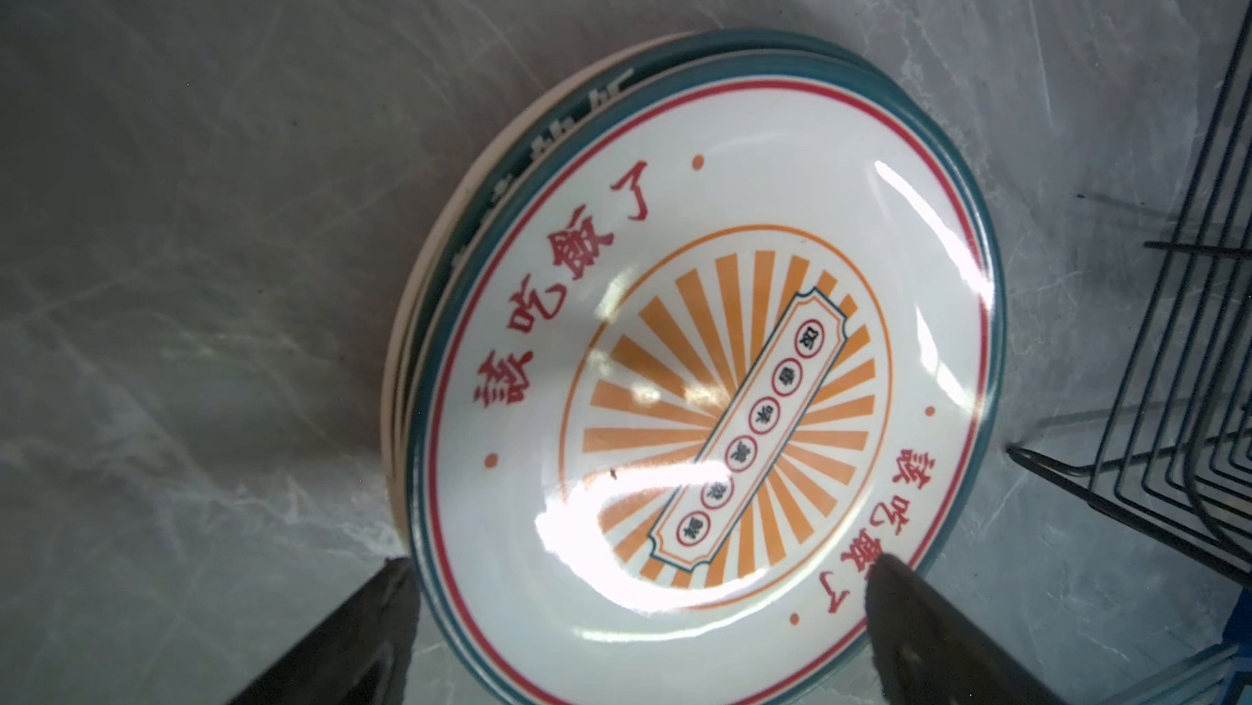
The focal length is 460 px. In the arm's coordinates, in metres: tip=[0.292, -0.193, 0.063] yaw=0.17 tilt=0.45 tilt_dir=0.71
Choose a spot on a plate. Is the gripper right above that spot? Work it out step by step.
Plate: at (709, 374)
Spot straight below the gripper: (595, 498)
Gap right in the picture ~ 0.034 m
Gap up in the picture ~ 0.028 m
Picture right, in the arm's axes = (cos(yaw), sin(yaw)) = (cos(0.17), sin(0.17)) = (0.986, 0.169)
Picture up, in the arm's axes = (-sin(yaw), cos(yaw)) = (-0.169, 0.986)
Move = gap right * picture right + gap up * picture up = 0.034 * (0.986, 0.169) + 0.028 * (-0.169, 0.986) = (0.029, 0.033) m
Goal = tip + move = (0.292, -0.193) + (0.029, 0.033) = (0.321, -0.160) m
Distance to move = sqrt(0.029**2 + 0.033**2) = 0.044 m
Lined up (within 0.02 m)? 0.044 >= 0.02, so no
